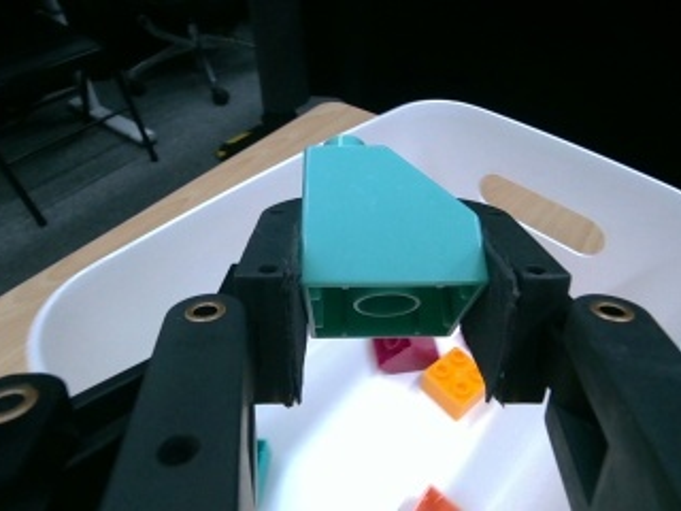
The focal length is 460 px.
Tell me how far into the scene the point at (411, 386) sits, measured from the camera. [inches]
Maybe 12.0 inches.

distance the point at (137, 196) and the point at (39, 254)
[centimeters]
I get 34.3 centimeters.

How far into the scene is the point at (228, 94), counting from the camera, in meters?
Maybe 2.041 meters.

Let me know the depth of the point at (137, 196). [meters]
It's 1.583 meters away.

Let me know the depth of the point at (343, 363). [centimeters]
Somewhere near 31.7 centimeters.

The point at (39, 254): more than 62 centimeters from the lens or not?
Yes

